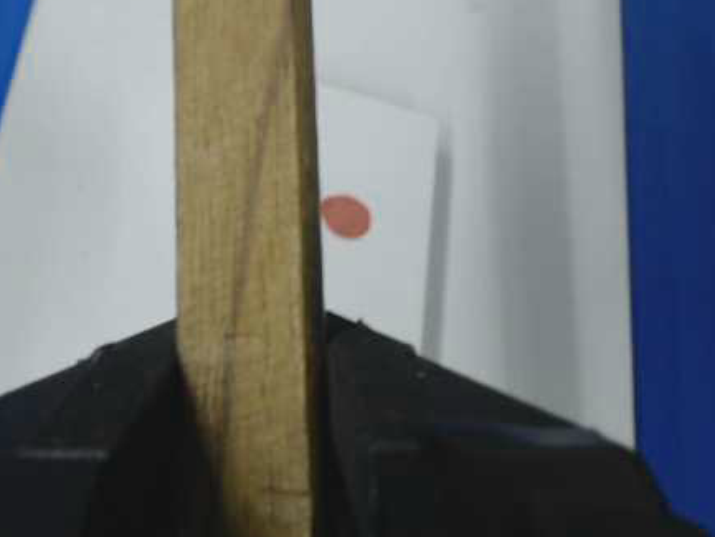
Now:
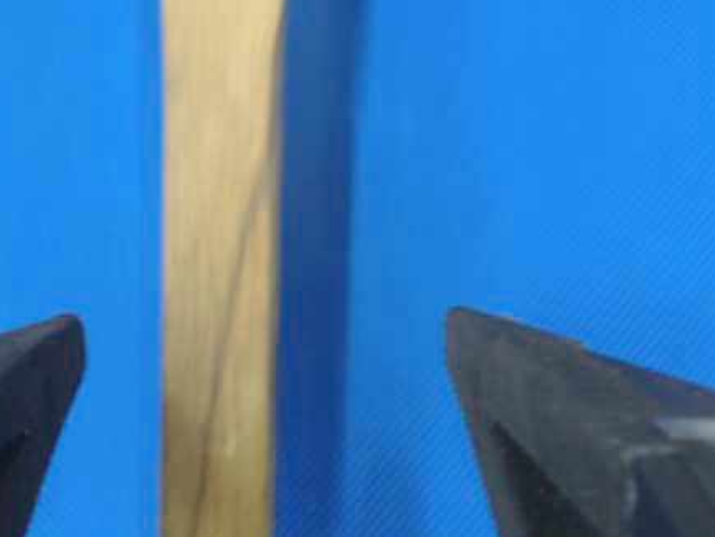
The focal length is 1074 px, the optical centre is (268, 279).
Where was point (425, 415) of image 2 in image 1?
out of view
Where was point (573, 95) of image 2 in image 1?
out of view
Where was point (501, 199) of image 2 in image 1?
out of view
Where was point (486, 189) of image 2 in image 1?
out of view
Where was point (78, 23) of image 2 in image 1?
out of view
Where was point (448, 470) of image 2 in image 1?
out of view
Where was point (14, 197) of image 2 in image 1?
out of view
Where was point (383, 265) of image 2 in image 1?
out of view
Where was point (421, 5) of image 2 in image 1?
out of view
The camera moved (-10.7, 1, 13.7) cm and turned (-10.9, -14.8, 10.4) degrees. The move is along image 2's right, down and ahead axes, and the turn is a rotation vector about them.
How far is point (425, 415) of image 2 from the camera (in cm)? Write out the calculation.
Same point in image 1: out of view, so can't triangulate
Depth by eye ≈ 18.3 cm
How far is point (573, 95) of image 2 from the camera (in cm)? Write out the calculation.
Same point in image 1: out of view, so can't triangulate
Depth by eye ≈ 18.6 cm
